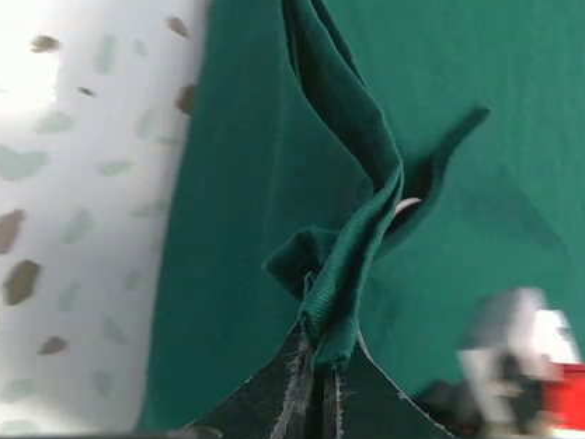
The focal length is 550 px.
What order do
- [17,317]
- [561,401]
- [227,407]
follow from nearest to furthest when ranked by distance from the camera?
[227,407]
[561,401]
[17,317]

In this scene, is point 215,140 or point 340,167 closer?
point 340,167

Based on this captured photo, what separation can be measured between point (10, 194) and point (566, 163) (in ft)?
1.473

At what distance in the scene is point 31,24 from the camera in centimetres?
22.6

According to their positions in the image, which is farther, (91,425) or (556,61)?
(556,61)

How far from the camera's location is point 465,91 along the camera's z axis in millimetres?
379

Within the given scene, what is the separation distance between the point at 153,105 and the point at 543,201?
0.365 metres

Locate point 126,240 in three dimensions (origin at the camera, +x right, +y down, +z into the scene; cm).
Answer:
(-7.6, 1.0, 26.6)

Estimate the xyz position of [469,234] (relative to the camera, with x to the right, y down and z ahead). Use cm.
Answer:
(13.6, 1.2, 40.7)

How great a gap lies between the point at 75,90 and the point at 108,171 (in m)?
0.037

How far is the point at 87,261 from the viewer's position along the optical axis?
25.8cm

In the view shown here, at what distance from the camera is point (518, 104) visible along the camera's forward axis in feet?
1.384

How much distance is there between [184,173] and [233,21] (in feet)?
0.247

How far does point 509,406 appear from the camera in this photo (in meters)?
0.181

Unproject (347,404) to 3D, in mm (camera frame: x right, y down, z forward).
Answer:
(8, 28, 83)

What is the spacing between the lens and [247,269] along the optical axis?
10.46 inches

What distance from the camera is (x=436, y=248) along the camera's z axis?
391 mm

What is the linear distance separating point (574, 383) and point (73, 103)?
222 millimetres

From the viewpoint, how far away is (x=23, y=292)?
0.805 feet

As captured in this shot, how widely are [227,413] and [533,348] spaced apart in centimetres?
13.2

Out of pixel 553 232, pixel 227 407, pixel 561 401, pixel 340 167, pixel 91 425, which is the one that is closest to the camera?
pixel 227 407

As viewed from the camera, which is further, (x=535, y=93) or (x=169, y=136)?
(x=535, y=93)

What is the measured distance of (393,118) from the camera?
0.345m
